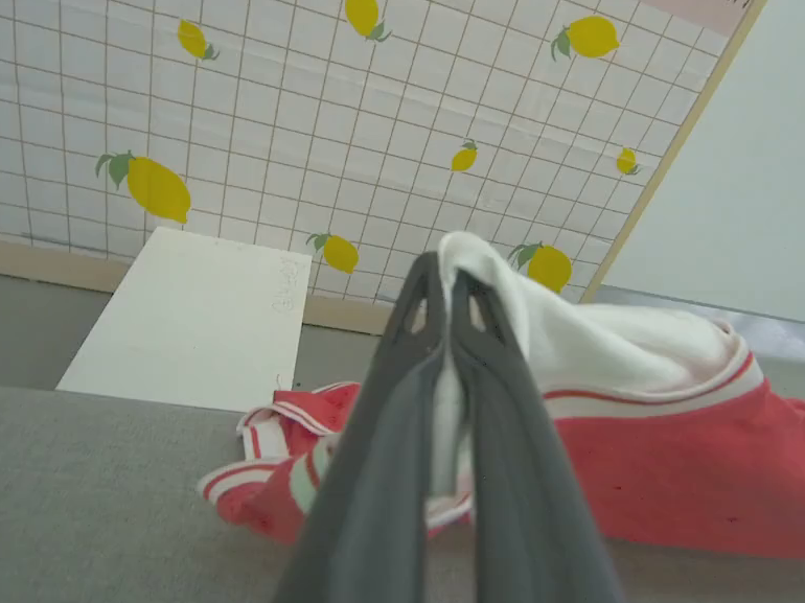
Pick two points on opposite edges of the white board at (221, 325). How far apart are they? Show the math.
Actual span: about 22.5 cm
Edge pixels: (105, 307), (299, 337)
Span in pixels = sqrt((299 - 105)^2 + (337 - 307)^2) = 196 px
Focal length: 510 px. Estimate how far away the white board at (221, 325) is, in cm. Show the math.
Depth = focal length * actual span / span in pixels = 510 * 22.5 / 196 = 58.5 cm
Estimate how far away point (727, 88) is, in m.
0.91
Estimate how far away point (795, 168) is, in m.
1.02
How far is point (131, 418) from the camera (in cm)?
26.7
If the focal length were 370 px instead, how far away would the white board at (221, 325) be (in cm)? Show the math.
Depth = focal length * actual span / span in pixels = 370 * 22.5 / 196 = 42.5 cm
